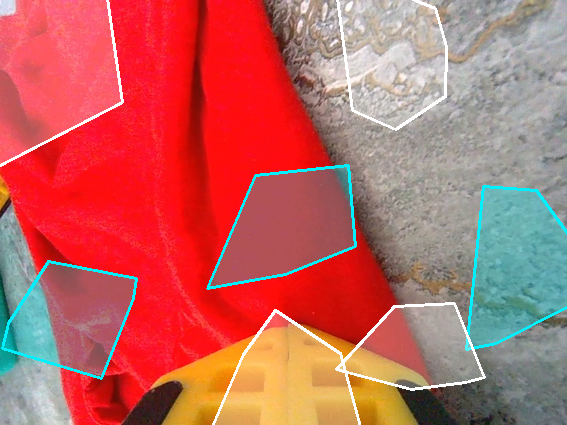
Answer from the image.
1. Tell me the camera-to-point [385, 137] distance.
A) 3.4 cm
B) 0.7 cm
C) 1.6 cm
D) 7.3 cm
D)
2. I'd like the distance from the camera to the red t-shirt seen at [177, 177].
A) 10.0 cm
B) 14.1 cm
A)
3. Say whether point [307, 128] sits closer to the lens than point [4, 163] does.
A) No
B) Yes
B)
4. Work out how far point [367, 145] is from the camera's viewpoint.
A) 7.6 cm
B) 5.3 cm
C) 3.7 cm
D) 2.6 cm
A)
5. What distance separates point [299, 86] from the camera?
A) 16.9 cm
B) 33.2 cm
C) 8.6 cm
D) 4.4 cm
C)
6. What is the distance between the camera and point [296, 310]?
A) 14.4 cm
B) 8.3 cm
B)
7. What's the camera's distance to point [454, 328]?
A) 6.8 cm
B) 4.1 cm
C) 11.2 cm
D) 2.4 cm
A)
